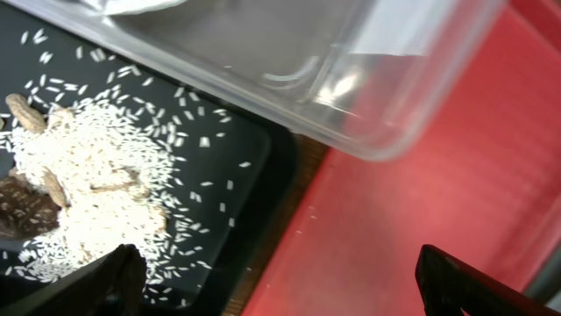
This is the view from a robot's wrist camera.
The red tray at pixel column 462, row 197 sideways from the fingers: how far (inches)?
6.9 to the right
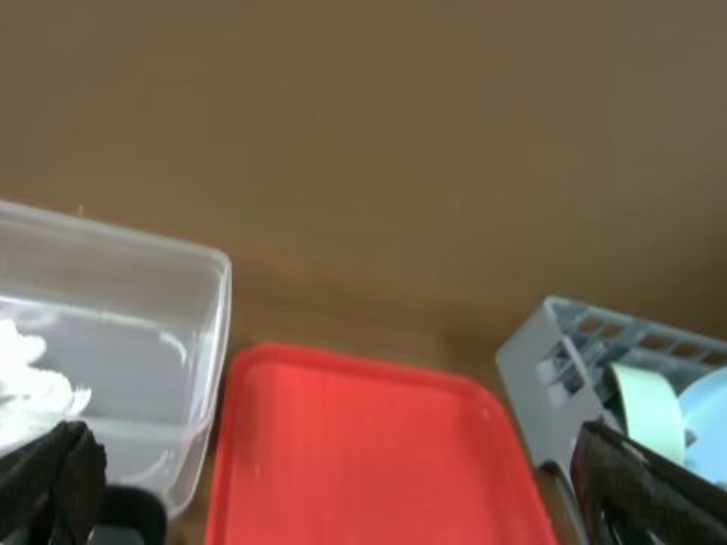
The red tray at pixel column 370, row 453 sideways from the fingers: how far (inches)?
1.1 to the right
